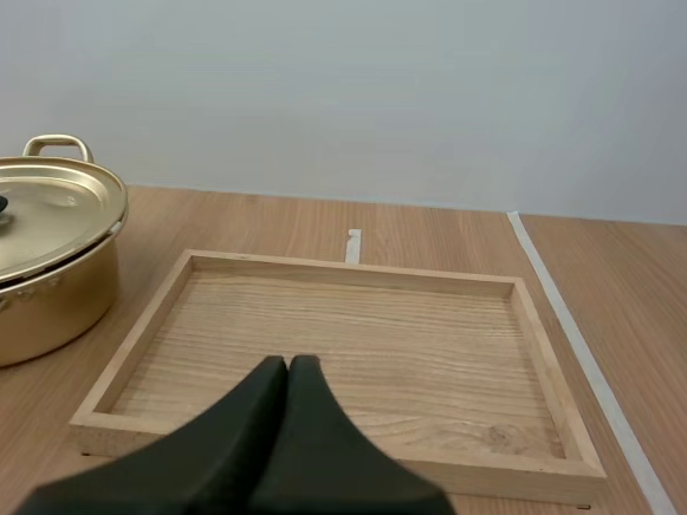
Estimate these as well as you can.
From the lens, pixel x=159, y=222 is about 43 centimeters away.
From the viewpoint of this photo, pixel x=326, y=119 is 44 centimeters away.
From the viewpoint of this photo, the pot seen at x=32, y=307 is 26 centimeters away.
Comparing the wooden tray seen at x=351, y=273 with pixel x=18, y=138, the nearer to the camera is the wooden tray seen at x=351, y=273.
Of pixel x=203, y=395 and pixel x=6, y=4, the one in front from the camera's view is pixel x=203, y=395.
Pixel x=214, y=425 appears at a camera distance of 7 centimeters.
